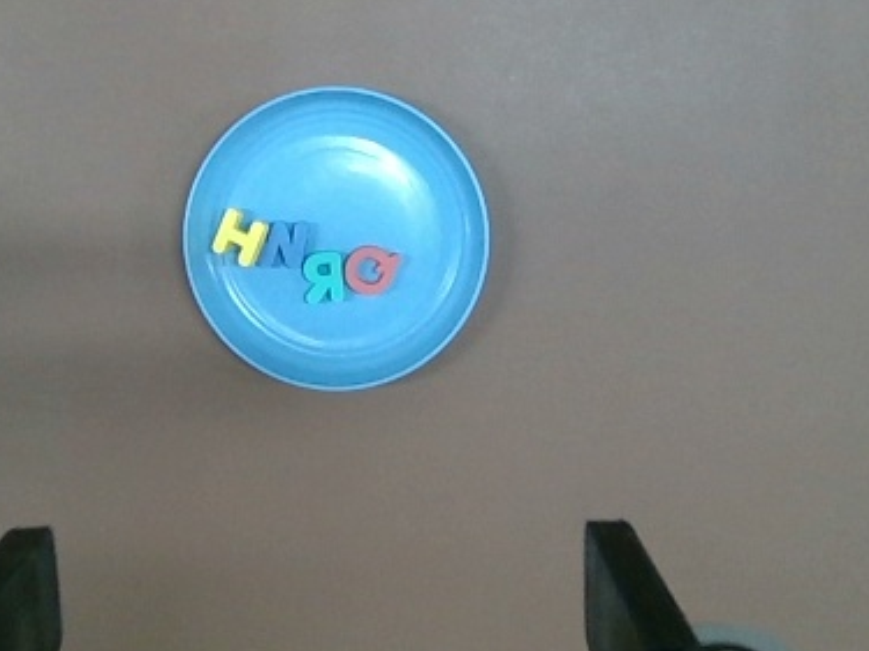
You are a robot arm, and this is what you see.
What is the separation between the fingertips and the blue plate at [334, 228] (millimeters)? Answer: 438
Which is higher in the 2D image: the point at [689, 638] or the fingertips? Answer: the fingertips
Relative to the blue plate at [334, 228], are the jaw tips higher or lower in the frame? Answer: lower
